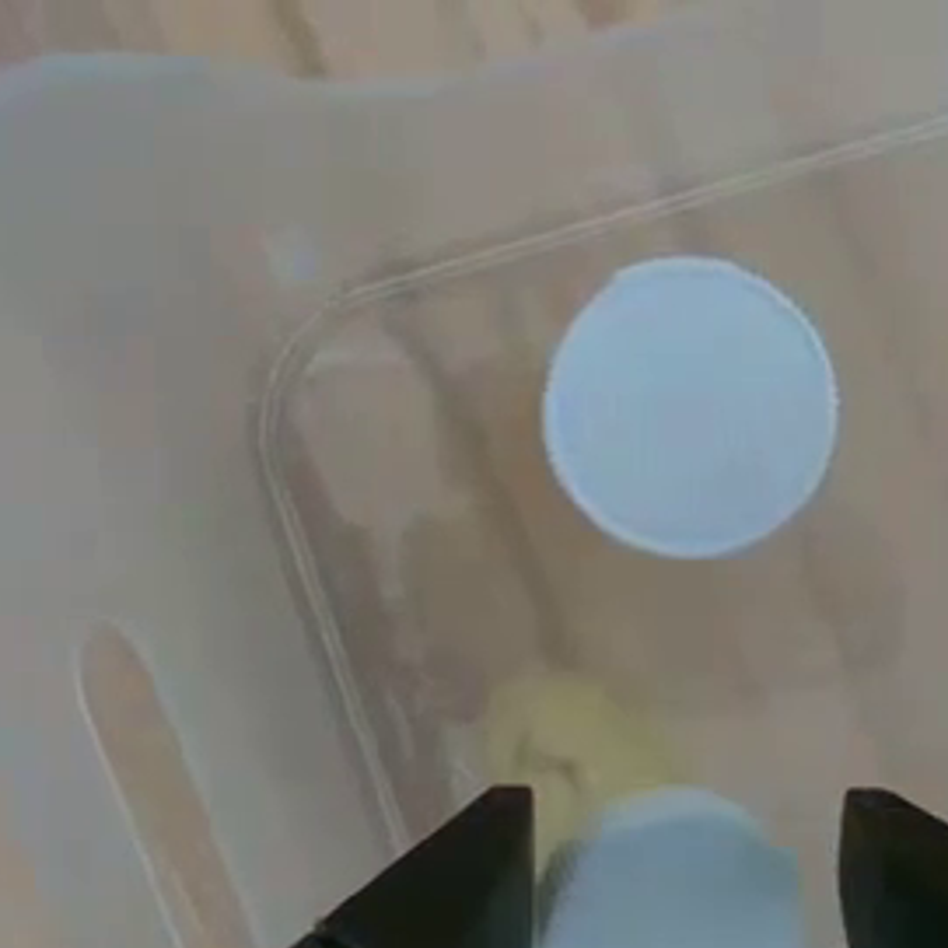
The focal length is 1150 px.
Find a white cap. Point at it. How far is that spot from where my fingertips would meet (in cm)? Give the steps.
Where the fingertips would meet: pixel (710, 833), depth ≈ 10.9 cm
White cap: pixel (690, 372), depth ≈ 10.0 cm
Ahead = object depth - fingertip depth = 10.0 - 10.9 = -0.9 cm
Right of the fingertips ≈ -0.3 cm
Down from the fingertips ≈ -4.2 cm
Straight-line distance = √(ahead² + right² + down²) = √((-0.9)² + (-0.3)² + (-4.2)²) = 4.3 cm
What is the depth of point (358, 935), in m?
0.073
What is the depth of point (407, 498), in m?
0.166
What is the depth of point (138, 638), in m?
0.168
